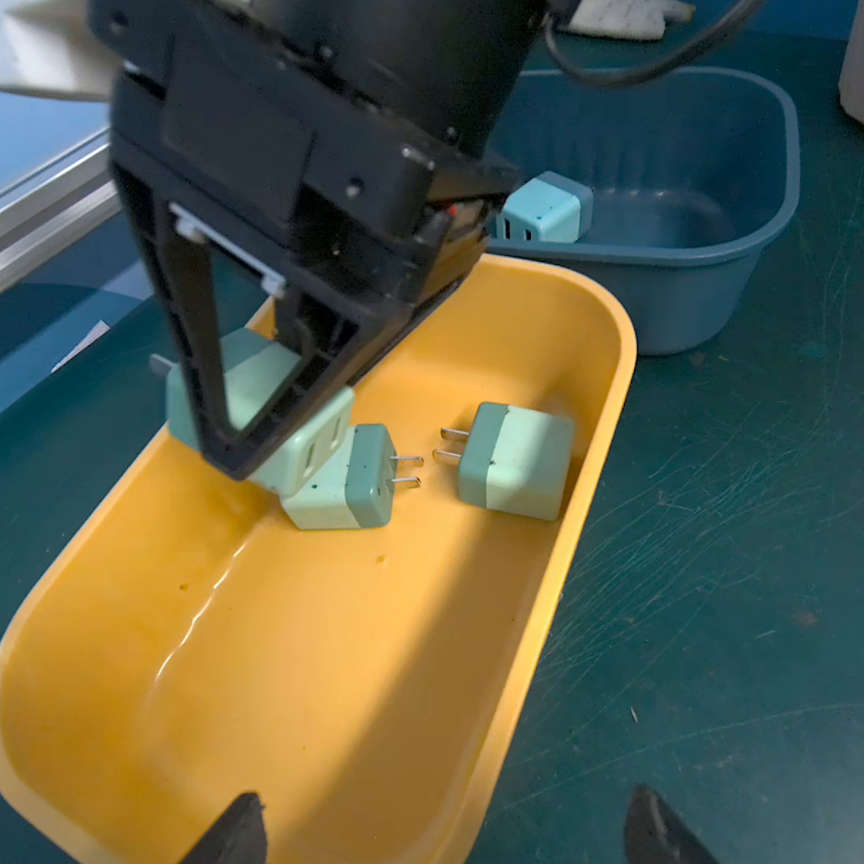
Which way is the blue bin at (680,148) from the fingertips, left or right, and how far?
Right by 13.9 centimeters.
how far forward must the claw go to be level with the blue bin at (680,148)
29.7 centimeters.
To point my fingers straight at the blue bin at (680,148), up or down in my image?
Up.
